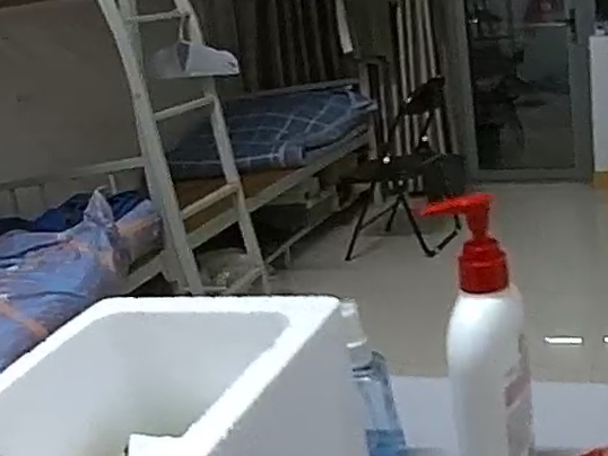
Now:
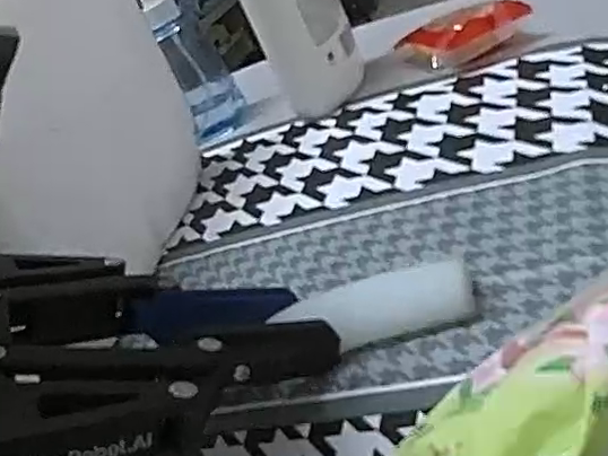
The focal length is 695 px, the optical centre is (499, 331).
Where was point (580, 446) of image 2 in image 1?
out of view
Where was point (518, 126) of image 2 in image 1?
out of view
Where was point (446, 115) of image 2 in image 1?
out of view
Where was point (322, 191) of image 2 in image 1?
out of view
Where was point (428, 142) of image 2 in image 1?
out of view
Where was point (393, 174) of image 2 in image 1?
out of view
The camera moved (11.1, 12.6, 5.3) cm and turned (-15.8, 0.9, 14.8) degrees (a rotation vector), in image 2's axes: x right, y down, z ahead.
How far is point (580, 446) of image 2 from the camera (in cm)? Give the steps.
In image 1: out of view, so can't triangulate
Depth by eye ≈ 10.7 cm
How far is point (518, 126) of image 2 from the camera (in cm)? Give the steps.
In image 1: out of view, so can't triangulate
Depth by eye ≈ 31.1 cm
